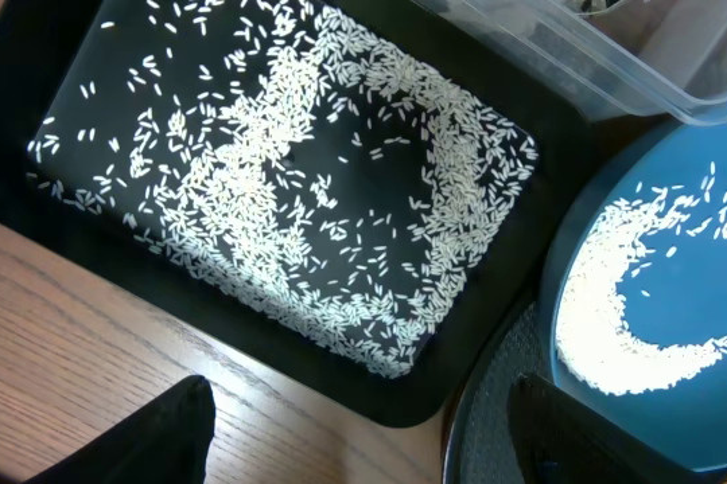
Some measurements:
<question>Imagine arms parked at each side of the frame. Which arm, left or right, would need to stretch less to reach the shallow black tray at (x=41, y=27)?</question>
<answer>left</answer>
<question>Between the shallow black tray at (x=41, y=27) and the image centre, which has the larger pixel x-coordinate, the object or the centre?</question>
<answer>the centre</answer>
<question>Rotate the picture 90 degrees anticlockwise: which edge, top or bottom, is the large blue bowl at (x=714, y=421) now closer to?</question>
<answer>top</answer>
